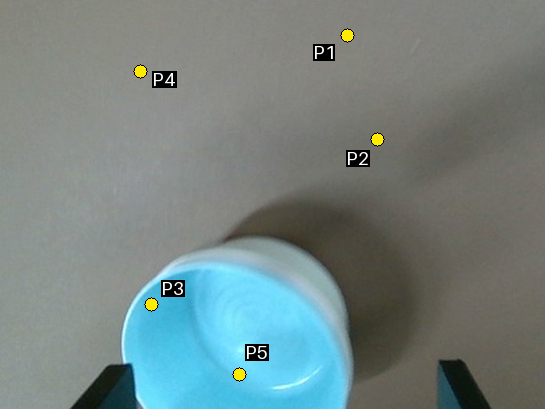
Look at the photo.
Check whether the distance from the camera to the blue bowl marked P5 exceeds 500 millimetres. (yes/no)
No
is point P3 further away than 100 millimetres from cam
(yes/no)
Yes
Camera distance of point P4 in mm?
287 millimetres
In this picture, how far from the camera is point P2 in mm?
263 millimetres
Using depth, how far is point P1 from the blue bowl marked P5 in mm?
197 millimetres
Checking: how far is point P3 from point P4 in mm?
125 millimetres
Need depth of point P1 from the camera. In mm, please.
251 millimetres
